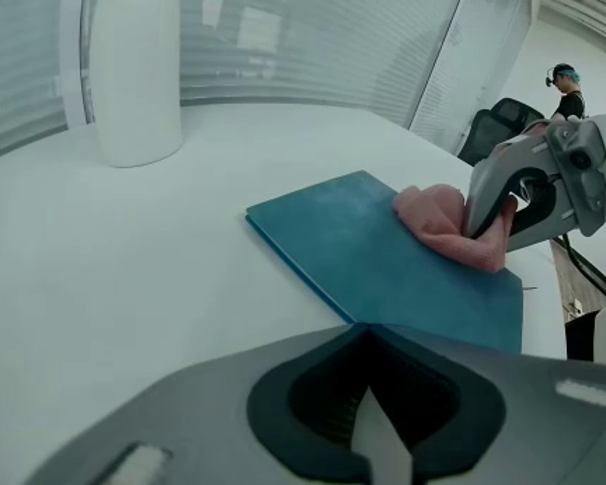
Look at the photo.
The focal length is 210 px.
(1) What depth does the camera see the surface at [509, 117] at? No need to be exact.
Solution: Somewhere near 68 cm.
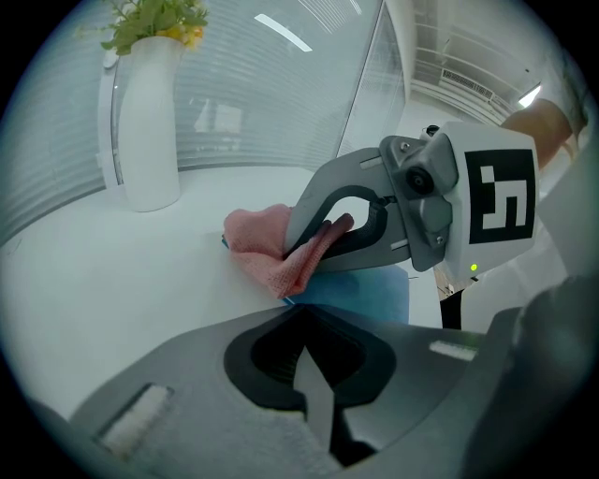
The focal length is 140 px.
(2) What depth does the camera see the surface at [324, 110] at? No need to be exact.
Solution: Somewhere near 57 cm.
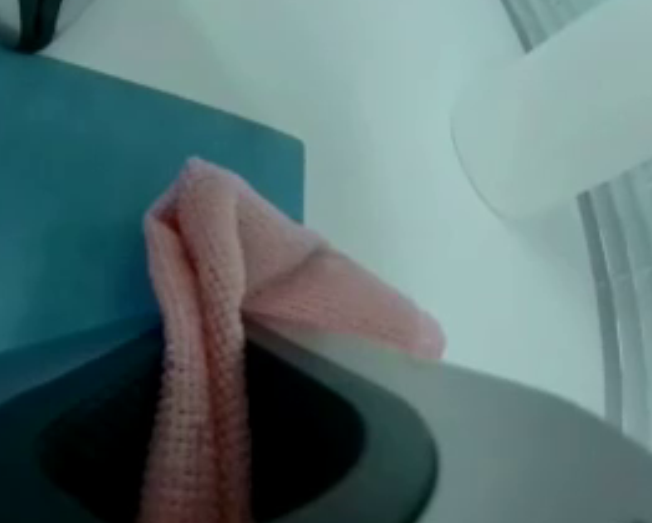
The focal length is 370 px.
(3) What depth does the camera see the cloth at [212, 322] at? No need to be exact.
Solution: Somewhere near 10 cm.
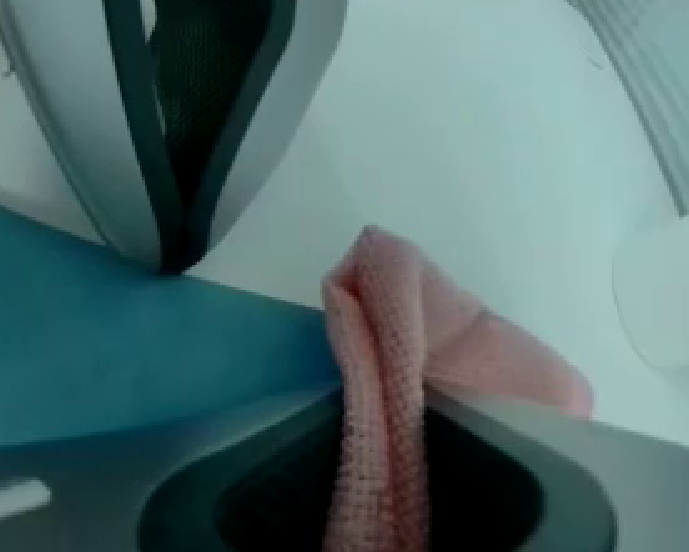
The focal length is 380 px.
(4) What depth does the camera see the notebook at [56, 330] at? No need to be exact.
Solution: Somewhere near 9 cm.
